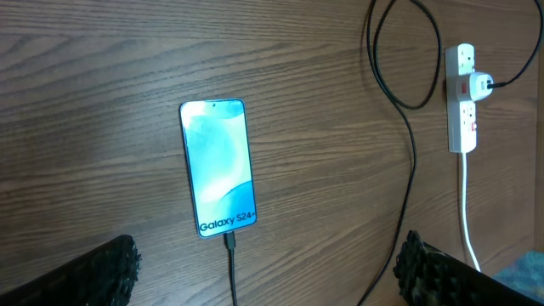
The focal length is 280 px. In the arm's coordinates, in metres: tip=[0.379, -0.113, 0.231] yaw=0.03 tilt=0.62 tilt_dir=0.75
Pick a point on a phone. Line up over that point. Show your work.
Phone: at (214, 127)
Spot straight below the gripper: (168, 171)
Gap right in the image ≈ 0.050 m
Gap up in the image ≈ 0.051 m
Image right, in the arm's axes = (cos(yaw), sin(yaw)) = (cos(0.03), sin(0.03)) = (1.000, 0.030)
Image up, in the arm's axes = (-sin(yaw), cos(yaw)) = (-0.030, 1.000)
Move = gap right × image right + gap up × image up = 0.050 × (1.000, 0.030) + 0.051 × (-0.030, 1.000) = (0.048, 0.052) m
Goal = tip + move = (0.379, -0.113) + (0.048, 0.052) = (0.427, -0.061) m
Length of the move = √(0.048² + 0.052²) = 0.071 m
Lined up before the move (within 0.02 m)? 0.071 ≥ 0.02, so no
